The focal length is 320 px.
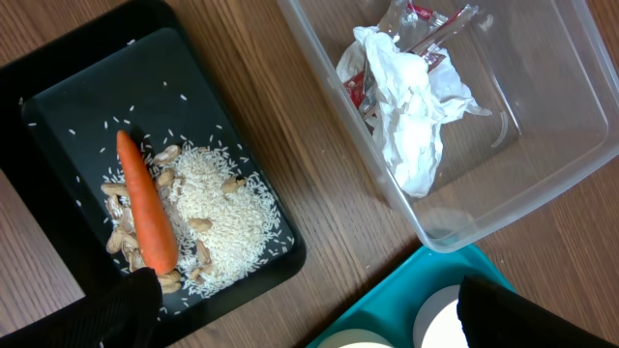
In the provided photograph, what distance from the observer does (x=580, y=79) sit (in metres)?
0.241

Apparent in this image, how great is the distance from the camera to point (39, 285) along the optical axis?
11.77 inches

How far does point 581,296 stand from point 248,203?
14.92 inches

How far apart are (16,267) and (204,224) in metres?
0.184

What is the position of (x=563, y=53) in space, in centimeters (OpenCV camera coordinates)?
(19.8, -9.5, 24.4)

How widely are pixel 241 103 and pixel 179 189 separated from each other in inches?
3.97

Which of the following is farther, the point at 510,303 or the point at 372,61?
the point at 372,61

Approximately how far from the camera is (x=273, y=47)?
0.302m

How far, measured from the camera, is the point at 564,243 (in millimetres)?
339

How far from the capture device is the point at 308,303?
0.323 m

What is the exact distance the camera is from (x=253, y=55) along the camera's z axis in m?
0.302

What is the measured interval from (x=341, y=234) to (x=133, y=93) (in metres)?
0.242

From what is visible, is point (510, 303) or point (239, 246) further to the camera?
point (239, 246)

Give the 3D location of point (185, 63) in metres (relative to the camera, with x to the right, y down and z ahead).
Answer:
(-0.119, -0.105, 0.295)

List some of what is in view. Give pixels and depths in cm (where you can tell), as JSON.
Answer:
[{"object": "carrot", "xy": [145, 209], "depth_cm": 27.9}, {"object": "clear tub", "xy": [542, 193]}, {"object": "black tray", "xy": [58, 106], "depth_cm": 29.0}]

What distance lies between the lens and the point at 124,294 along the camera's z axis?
7.7cm

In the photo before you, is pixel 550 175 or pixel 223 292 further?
pixel 223 292

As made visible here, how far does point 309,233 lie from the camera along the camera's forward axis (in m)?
0.318
